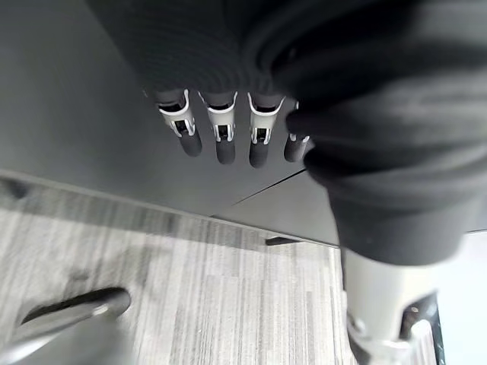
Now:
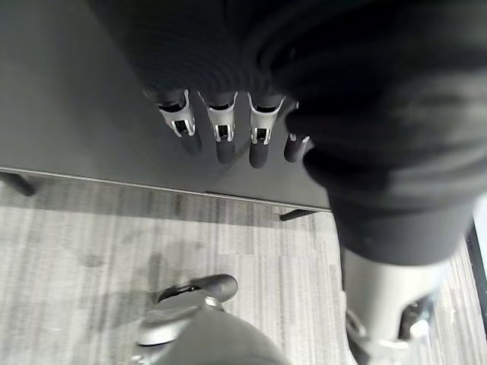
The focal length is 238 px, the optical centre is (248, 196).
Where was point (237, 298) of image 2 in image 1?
[219, 320]
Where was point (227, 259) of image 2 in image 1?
[212, 280]
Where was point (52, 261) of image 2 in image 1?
[34, 271]
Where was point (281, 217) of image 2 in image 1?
[266, 241]
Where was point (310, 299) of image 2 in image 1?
[288, 325]
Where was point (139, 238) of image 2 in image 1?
[128, 253]
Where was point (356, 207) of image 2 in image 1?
on the gripper
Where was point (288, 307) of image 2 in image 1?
[267, 332]
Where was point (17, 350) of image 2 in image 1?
out of view
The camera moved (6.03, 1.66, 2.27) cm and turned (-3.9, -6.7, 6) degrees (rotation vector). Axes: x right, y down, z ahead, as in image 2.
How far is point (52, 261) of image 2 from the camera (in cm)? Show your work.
In image 1: (34, 271)
Lens distortion: small
Without the rotation = (34, 271) rotated by (3.9, 6.7, -6) degrees = (90, 266)
Shift in x = 90 − 52 = 38 px
Pixels from centre = 90 − 248 = -158 px
Depth = (focal length × move right − pixels from centre × move ahead) / shift = (238 × 6.03 − (-158) × 2.27) / 38 = (1435.14 − (-358.66)) / 38 = 1793.8 / 38 = 47.2 cm
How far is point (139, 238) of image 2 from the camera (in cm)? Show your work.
In image 1: (128, 253)
Lens distortion: small
Without the rotation = (128, 253) rotated by (3.9, 6.7, -6) degrees = (168, 244)
Shift in x = 168 − 139 = 29 px
Pixels from centre = 168 − 248 = -80 px
Depth = (focal length × move right − pixels from centre × move ahead) / shift = (238 × 6.03 − (-80) × 2.27) / 29 = (1435.14 − (-181.6)) / 29 = 1616.74 / 29 = 55.7 cm
